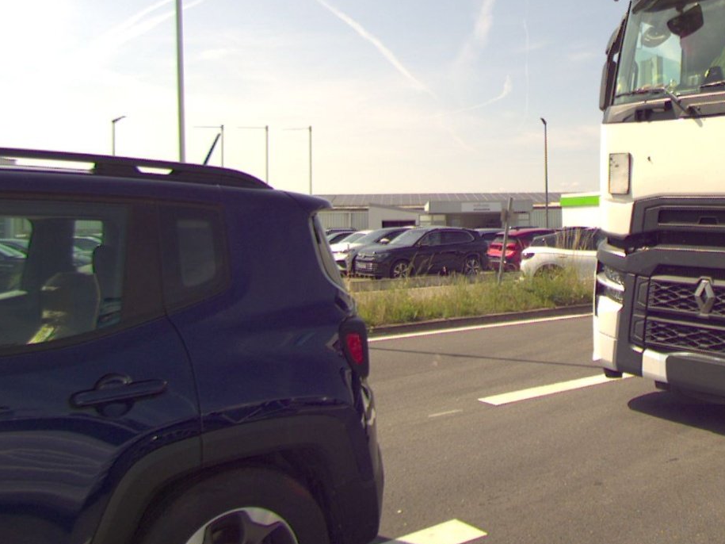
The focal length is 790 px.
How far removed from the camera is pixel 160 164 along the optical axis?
2.74 meters

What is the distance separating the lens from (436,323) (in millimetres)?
10485

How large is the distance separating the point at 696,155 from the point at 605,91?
139 cm

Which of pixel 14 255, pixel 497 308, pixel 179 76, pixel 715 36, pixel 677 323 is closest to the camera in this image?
pixel 14 255

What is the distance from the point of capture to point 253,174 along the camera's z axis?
302 centimetres

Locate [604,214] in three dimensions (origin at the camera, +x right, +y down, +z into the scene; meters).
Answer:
(1.87, -0.42, 5.85)

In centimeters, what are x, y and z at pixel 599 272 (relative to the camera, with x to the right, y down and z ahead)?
(192, 1, 616)

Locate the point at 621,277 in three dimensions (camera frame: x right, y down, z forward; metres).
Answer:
(2.00, 0.05, 5.85)

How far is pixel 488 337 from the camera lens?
946cm

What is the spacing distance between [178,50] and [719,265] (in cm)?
757

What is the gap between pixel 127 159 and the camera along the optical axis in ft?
8.75

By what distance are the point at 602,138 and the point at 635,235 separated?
79 centimetres

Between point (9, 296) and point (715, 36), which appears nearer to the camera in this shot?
point (9, 296)

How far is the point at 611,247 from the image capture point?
19.5ft

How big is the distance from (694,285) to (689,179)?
72 cm

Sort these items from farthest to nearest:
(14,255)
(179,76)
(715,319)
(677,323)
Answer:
(179,76) > (677,323) > (715,319) > (14,255)

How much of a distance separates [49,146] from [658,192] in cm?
426

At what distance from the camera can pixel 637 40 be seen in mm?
6011

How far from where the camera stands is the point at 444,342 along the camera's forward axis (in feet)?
30.5

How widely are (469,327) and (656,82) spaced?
5.23 meters

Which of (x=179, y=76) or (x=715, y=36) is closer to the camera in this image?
(x=715, y=36)

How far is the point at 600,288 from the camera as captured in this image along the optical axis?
20.1 ft
